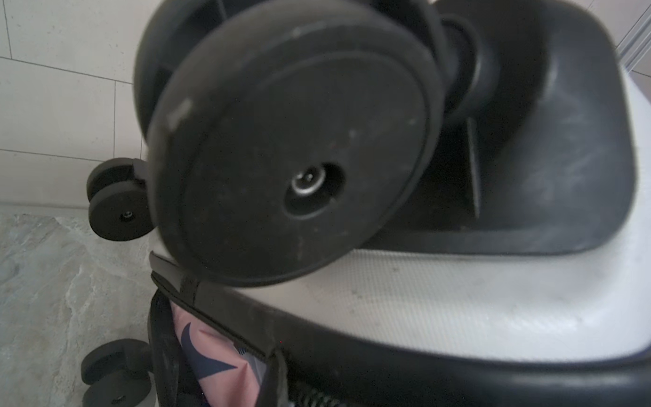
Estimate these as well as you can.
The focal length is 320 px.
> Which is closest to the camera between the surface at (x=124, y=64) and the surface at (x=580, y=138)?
the surface at (x=580, y=138)
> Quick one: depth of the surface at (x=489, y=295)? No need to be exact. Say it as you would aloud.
seventy millimetres
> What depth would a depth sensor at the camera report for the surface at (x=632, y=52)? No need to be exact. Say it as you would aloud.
six hundred ninety-five millimetres
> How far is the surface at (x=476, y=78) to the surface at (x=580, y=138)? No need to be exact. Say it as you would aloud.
twenty-three millimetres
